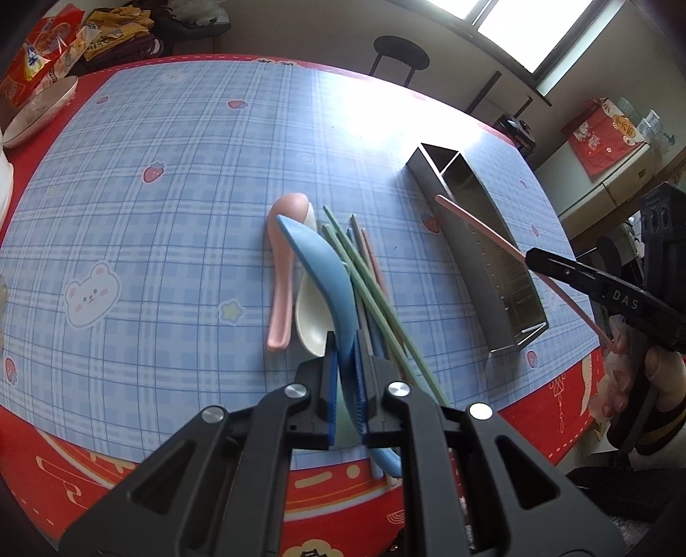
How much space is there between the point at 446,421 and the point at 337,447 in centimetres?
14.2

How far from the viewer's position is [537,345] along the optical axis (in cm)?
29.2

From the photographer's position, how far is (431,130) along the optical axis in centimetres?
42.2

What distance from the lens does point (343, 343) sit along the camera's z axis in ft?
0.353

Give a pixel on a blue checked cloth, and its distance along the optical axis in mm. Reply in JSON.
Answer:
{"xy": [171, 214], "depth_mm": 201}

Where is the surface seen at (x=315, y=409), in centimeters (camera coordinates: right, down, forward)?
(-0.8, 4.1, 7.3)

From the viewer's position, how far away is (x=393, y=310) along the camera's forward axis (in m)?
0.224

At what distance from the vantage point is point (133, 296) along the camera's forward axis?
164 mm

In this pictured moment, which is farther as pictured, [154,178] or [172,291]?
[154,178]

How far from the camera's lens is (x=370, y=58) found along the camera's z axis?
916 mm

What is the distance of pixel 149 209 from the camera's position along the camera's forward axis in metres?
0.195

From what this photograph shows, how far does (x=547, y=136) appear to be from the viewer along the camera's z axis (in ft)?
4.363

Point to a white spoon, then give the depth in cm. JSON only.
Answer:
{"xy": [310, 317], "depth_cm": 19.7}

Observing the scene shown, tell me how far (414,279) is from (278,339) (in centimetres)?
14.9

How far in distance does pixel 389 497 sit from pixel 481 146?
64.4cm

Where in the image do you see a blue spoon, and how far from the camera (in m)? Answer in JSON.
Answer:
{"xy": [319, 266], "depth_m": 0.100}

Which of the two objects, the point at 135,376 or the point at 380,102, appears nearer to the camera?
the point at 135,376

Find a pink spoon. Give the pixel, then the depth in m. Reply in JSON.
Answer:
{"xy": [281, 279], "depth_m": 0.207}

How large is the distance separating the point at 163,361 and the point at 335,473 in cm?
15.6

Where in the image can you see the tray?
(433, 193)

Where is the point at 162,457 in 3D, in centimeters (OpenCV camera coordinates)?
(-4.5, 4.6, 4.3)

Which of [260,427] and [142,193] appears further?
[142,193]
